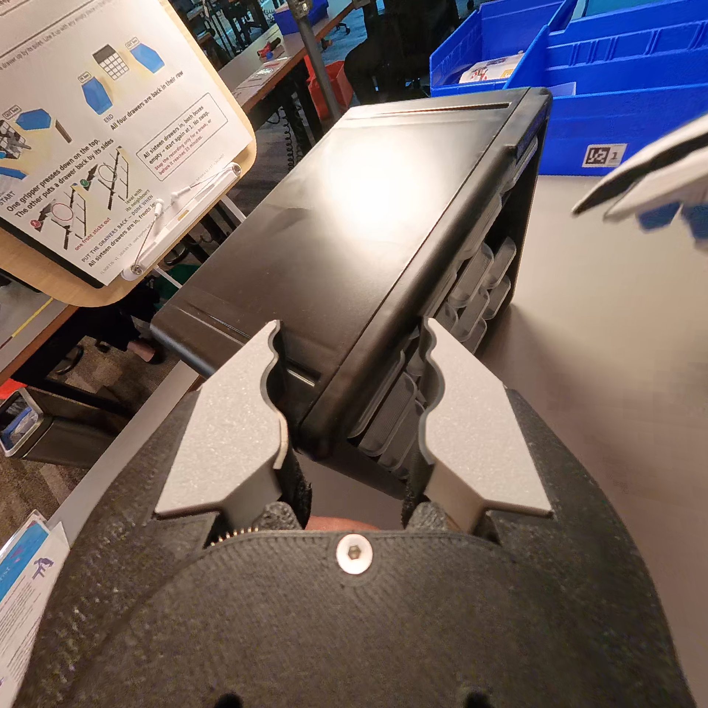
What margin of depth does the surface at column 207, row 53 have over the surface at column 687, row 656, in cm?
336.1 cm
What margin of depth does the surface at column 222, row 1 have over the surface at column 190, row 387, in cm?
381.7 cm
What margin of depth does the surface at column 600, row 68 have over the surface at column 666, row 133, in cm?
11.4 cm
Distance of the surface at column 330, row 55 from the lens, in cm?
341.0 cm
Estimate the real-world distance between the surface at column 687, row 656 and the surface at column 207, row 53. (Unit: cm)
544.3 cm
